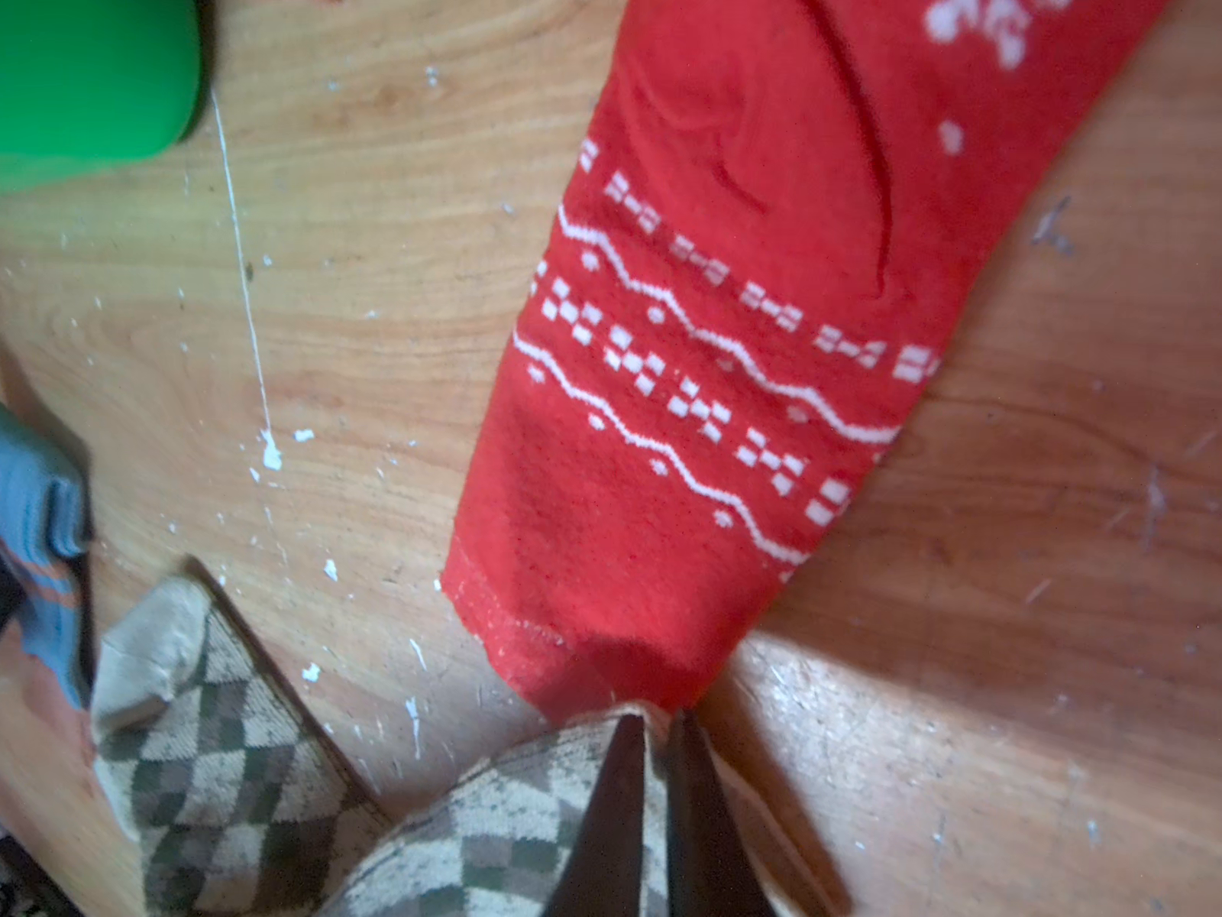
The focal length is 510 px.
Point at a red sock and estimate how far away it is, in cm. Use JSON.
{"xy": [819, 150], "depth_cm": 8.5}
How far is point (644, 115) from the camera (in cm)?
9.7
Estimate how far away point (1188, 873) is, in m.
0.09
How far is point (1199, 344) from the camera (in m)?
0.08
